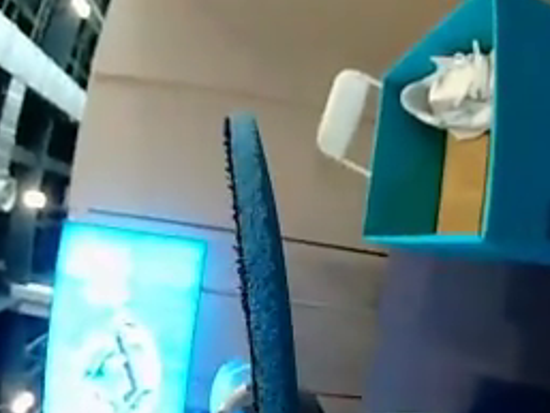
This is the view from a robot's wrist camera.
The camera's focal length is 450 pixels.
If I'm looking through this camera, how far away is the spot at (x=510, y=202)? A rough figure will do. 39 centimetres
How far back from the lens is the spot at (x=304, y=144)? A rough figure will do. 212 centimetres
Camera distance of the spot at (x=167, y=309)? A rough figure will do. 183 centimetres
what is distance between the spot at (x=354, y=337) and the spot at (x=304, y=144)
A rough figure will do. 98 centimetres
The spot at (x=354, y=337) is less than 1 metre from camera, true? nope
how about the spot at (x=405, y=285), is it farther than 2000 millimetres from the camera nope
